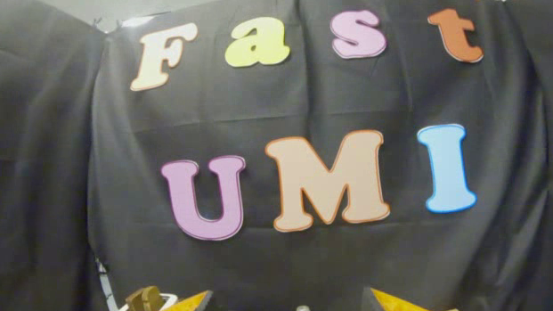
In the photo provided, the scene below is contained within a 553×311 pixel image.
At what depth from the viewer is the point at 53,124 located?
0.907 m

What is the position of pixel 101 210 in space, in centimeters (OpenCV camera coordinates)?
(-70.8, 23.5, 100.1)

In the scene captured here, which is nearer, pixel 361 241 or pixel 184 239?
pixel 361 241

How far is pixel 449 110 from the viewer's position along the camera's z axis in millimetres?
855

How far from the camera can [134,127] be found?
41.53 inches

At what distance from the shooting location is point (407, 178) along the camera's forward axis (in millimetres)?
835

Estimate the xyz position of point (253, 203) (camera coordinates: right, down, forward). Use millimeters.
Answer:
(-74, 174, 912)

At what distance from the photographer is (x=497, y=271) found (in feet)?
2.192

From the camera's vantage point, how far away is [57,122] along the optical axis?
3.033 feet

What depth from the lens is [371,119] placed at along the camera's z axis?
2.963 ft

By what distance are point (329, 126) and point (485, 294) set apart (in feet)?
2.759

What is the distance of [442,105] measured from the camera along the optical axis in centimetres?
86.6

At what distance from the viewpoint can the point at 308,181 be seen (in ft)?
2.934

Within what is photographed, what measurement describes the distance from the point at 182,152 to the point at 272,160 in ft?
1.067

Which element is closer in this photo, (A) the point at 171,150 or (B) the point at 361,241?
(B) the point at 361,241

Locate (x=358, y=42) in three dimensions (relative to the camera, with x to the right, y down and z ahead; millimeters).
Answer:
(296, -490, 984)

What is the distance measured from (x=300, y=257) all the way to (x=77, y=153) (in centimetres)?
98.7

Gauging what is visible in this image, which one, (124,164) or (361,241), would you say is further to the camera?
(124,164)

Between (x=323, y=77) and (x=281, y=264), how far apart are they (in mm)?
725

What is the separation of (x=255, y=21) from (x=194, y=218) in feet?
2.966

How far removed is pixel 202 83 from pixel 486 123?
1.034 m
